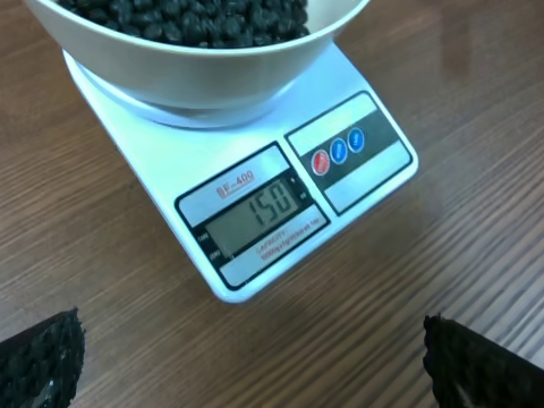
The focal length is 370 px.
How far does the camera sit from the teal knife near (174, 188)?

I don't see a teal knife.

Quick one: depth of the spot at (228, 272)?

Around 18.5 cm.

